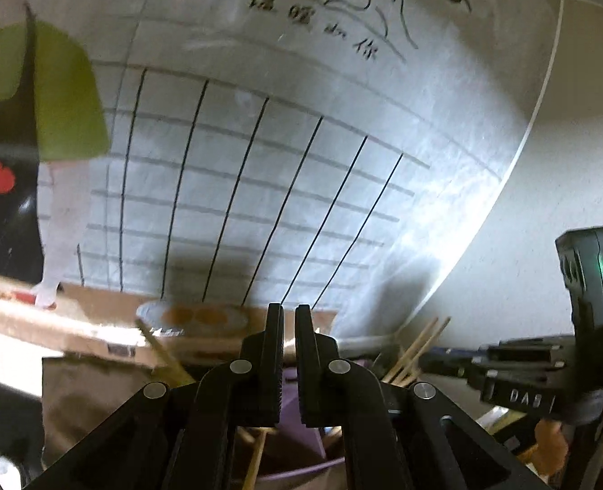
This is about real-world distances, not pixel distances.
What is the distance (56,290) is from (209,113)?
8.90 inches

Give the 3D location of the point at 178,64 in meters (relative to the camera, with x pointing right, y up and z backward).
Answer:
(-0.072, 0.109, -0.128)

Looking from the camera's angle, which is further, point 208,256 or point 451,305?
point 451,305

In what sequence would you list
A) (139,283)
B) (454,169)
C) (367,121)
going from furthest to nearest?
(454,169) > (139,283) > (367,121)

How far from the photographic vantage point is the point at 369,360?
39.3 cm

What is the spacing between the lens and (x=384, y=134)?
0.201m

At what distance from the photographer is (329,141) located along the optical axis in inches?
7.58

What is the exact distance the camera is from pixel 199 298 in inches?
9.85

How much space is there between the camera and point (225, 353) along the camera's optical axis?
0.986 ft

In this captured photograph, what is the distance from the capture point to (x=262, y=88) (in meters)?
0.155

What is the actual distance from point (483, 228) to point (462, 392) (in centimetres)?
22.2

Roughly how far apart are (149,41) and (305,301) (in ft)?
0.909

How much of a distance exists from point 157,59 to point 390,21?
0.524 ft

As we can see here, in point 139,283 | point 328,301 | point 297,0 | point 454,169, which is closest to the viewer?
point 297,0

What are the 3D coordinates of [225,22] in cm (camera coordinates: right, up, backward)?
(-4.3, 13.2, -12.1)

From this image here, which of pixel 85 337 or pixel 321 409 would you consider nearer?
pixel 321 409

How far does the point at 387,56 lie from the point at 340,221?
145mm

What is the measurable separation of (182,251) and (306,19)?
197 millimetres

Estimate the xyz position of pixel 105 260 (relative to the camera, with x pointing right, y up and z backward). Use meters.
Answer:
(-0.166, -0.014, -0.192)

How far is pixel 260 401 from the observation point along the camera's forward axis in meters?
0.069

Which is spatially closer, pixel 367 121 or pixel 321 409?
pixel 321 409

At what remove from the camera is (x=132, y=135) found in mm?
145

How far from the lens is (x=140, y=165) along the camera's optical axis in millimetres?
159
